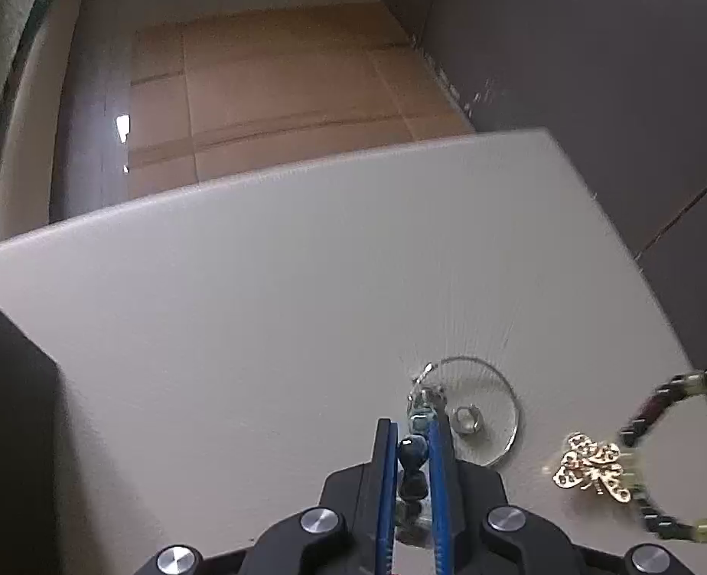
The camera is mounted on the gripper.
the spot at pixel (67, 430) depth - 7 inches
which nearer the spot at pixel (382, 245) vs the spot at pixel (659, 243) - the spot at pixel (382, 245)
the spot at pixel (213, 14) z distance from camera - 42 inches
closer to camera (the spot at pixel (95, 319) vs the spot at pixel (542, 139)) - the spot at pixel (95, 319)
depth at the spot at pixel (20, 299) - 7 inches
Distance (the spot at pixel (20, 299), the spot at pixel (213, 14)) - 46 inches
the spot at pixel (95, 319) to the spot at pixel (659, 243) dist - 26 inches
